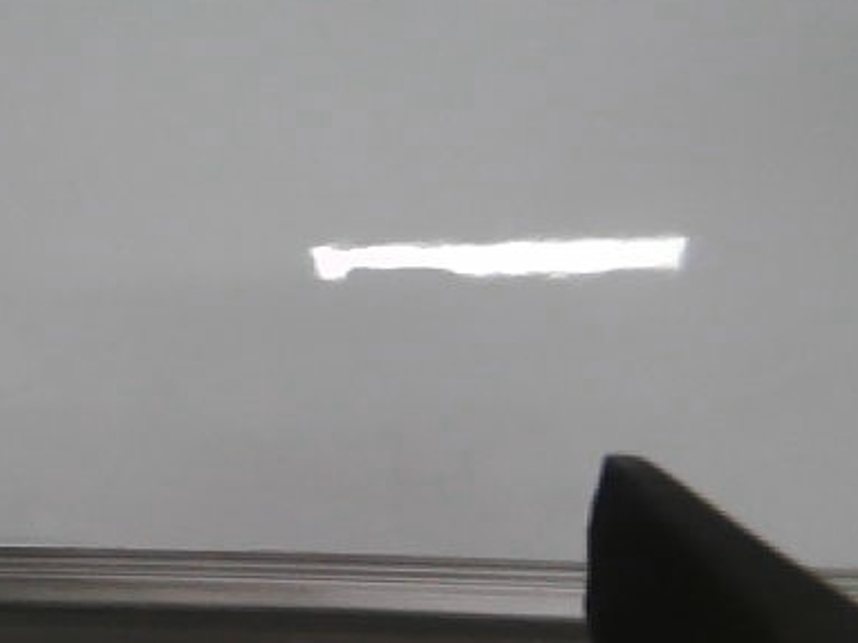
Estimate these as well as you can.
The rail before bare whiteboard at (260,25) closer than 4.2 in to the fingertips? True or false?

False.

